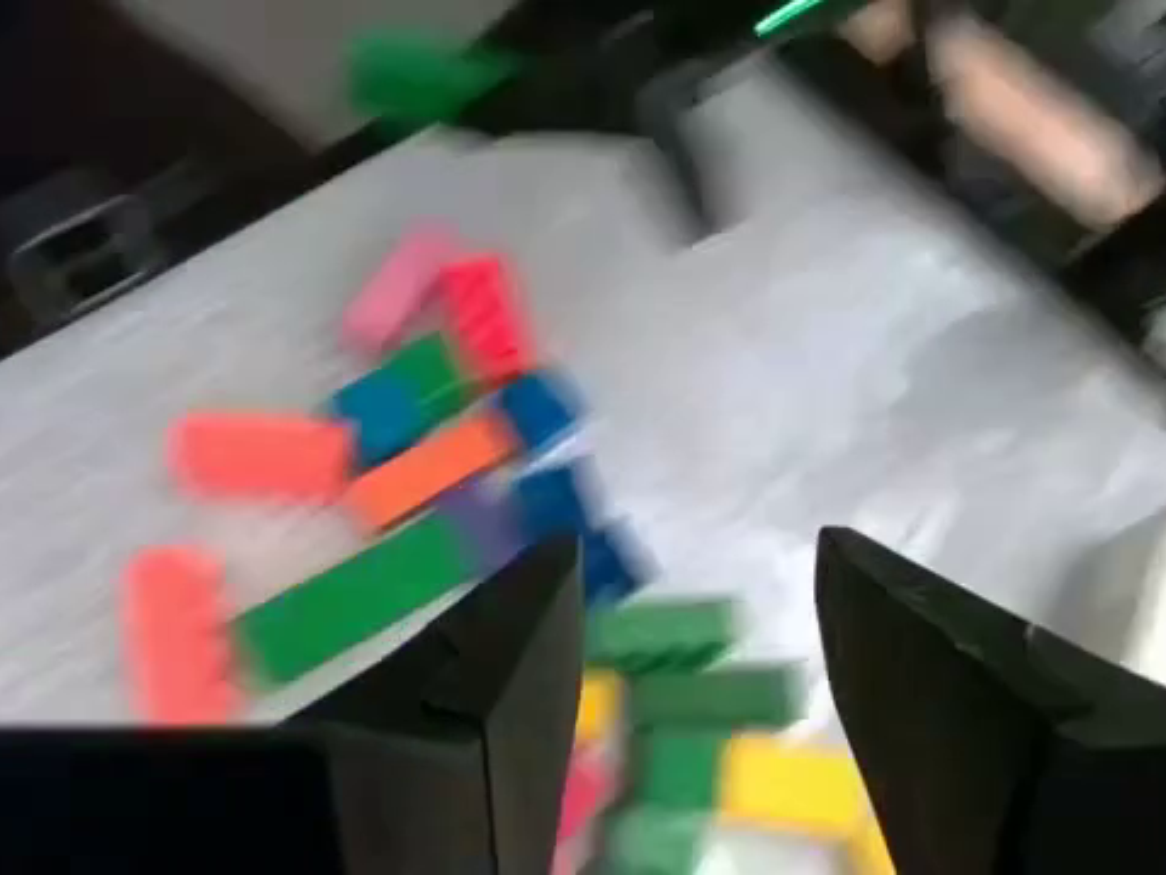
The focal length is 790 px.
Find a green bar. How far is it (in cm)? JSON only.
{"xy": [331, 611], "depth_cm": 30.8}
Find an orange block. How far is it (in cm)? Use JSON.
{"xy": [472, 446], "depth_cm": 35.3}
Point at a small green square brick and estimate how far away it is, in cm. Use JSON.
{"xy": [729, 696], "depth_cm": 33.0}
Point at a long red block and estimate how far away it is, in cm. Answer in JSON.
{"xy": [173, 611], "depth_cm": 28.1}
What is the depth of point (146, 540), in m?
0.318
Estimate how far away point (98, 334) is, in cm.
34.9
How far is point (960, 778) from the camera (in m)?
0.069
